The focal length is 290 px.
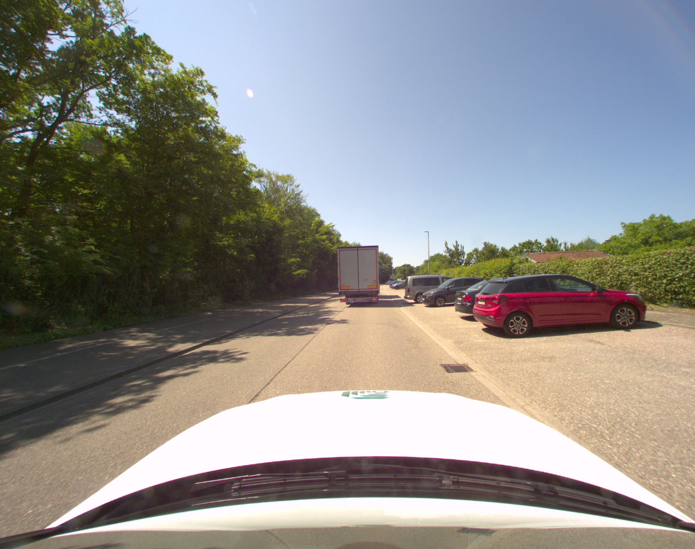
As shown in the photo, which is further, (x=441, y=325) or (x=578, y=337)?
(x=441, y=325)

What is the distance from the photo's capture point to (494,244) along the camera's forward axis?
26168mm

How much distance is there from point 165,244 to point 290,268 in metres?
22.3

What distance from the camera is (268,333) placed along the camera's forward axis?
934cm

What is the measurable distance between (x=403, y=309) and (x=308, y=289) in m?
29.3

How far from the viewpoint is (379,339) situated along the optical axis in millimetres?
7549

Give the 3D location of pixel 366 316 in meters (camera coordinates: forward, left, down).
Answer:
(12.64, -0.87, 1.82)

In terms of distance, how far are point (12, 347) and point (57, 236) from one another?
3542 mm

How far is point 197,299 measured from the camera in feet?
58.1

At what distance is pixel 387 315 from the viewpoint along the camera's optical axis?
1293 cm

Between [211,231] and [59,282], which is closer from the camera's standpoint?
[59,282]

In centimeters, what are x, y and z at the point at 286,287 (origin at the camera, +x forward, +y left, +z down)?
(3380, 702, 155)

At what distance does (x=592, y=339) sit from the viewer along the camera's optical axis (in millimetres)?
5941

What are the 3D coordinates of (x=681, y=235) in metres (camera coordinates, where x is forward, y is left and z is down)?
(31.35, -38.41, -4.43)

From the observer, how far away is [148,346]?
7780 mm

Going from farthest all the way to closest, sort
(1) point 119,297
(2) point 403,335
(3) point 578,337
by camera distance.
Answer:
(1) point 119,297, (2) point 403,335, (3) point 578,337

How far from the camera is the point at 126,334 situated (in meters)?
9.33

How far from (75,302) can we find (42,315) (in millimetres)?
886

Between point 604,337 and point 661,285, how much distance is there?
505cm

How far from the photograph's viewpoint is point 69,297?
11.2m

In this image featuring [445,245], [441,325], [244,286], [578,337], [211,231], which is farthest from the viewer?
[445,245]

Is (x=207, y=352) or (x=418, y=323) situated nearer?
(x=207, y=352)

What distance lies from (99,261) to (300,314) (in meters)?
8.52
